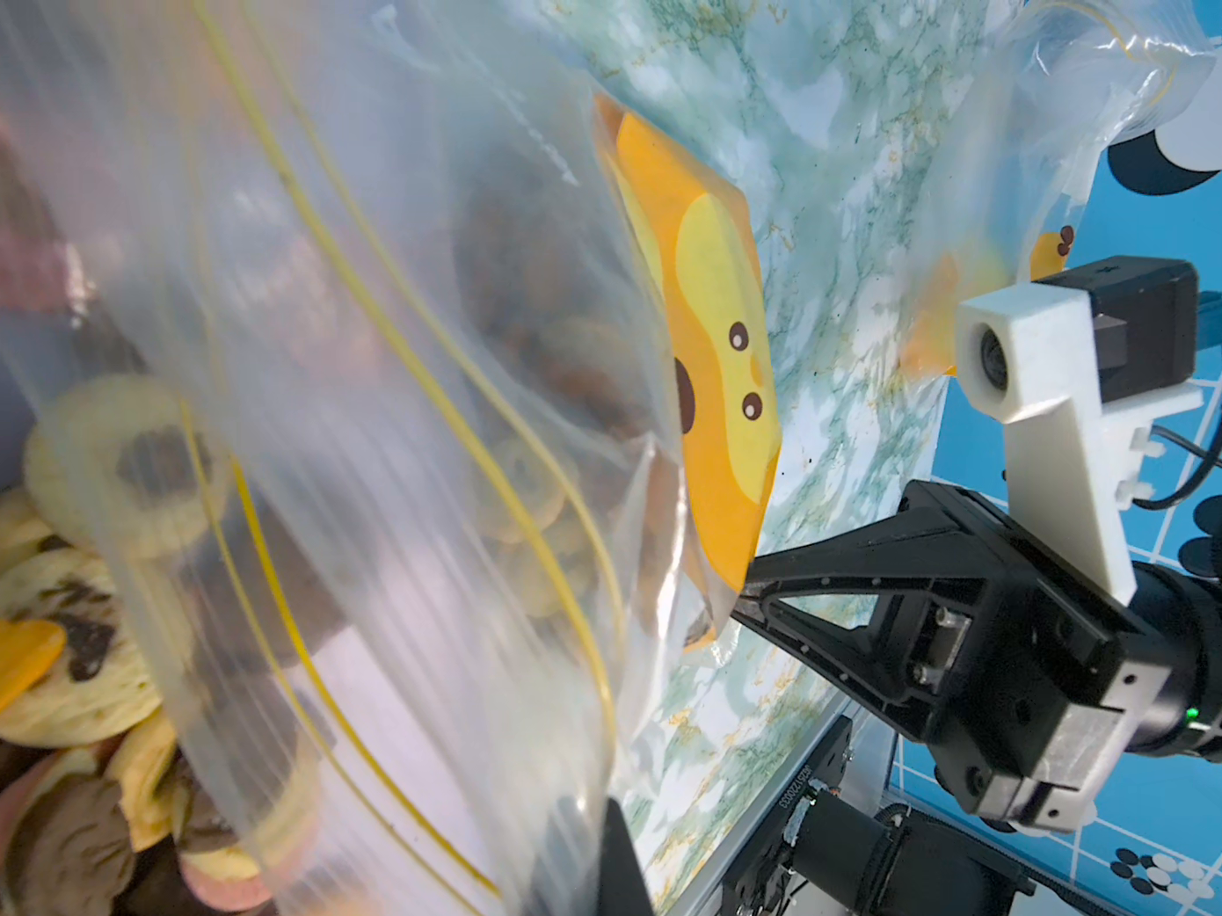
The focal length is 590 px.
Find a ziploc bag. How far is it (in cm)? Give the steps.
Location: (1094, 68)
Endpoints: (955, 116), (1082, 210)
Apparent size = √((1082 − 955)² + (210 − 116)²) = 158 px
Actual size ≈ 9.1 cm
Depth = focal length × actual size / apparent size = 590 × 9.1 / 158 = 34.0 cm
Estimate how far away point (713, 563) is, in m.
0.178
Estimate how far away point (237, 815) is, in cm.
11.3
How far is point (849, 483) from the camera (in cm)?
41.4
